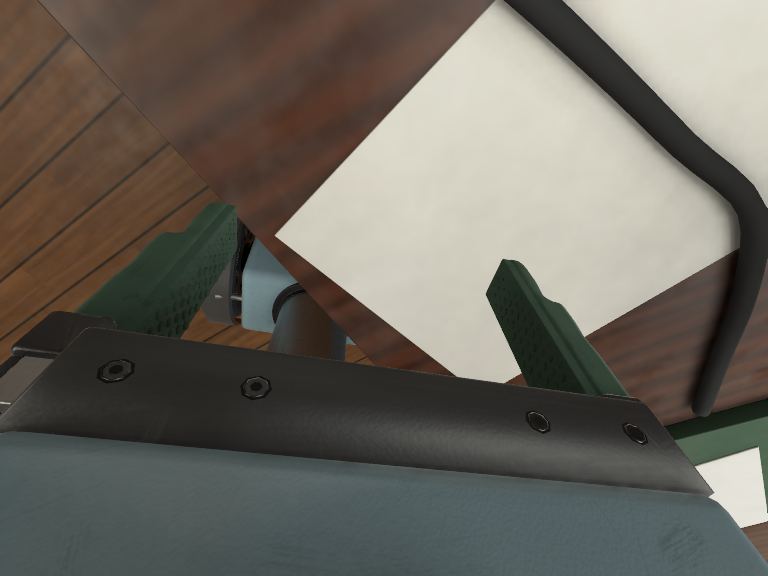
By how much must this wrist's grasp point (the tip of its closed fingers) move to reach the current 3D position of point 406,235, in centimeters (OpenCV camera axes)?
(2.4, -3.0, 14.9)

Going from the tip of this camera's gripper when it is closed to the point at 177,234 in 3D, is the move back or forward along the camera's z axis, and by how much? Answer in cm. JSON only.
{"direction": "back", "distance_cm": 4.2}

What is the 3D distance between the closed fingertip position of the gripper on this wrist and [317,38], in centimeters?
16.3

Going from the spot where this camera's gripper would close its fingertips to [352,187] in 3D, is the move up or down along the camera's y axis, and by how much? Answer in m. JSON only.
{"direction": "up", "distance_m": 0.063}

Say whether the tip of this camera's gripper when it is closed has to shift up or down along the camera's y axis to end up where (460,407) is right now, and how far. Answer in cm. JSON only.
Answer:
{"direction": "down", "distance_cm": 3.6}

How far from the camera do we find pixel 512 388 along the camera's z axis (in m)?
0.07

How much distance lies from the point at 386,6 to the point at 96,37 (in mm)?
179

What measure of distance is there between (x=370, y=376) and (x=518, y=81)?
250mm

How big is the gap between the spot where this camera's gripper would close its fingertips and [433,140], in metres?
0.15

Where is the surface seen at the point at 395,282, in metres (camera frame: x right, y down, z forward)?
(0.011, -0.005, 0.328)

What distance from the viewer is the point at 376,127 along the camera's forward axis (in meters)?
0.25

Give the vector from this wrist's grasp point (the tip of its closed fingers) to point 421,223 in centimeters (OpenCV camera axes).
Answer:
(3.6, -3.9, 14.3)

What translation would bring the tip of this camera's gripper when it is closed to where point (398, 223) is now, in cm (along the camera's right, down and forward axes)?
(1.7, -3.9, 14.2)

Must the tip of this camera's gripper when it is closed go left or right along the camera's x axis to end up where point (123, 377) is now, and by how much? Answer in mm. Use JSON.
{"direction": "left", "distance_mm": 34}

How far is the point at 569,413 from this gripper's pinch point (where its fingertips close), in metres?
0.10

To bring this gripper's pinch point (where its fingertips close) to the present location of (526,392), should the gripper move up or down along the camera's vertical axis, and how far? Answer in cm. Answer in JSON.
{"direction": "down", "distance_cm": 3.6}

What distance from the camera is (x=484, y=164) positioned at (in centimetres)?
26.9

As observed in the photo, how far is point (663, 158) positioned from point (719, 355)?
0.25 m

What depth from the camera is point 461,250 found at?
31.1 centimetres

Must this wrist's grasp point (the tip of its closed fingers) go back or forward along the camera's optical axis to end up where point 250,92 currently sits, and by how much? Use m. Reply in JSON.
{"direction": "forward", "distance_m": 0.087}
